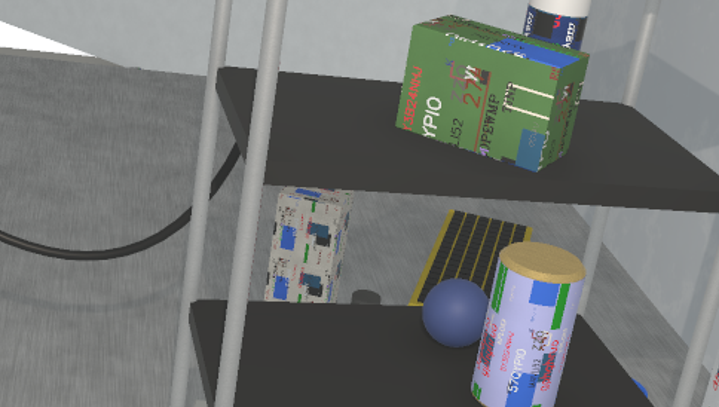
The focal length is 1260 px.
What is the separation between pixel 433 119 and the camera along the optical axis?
0.887 meters

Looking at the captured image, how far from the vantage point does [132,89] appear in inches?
88.31

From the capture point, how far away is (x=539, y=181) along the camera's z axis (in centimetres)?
84.8

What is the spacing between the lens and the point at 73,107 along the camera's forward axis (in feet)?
6.910

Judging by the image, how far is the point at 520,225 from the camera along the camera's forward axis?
188.0 centimetres

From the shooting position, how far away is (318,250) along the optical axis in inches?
51.86

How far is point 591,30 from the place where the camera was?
7.271 feet

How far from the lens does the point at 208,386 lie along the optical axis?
36.55 inches

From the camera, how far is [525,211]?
198.5 cm
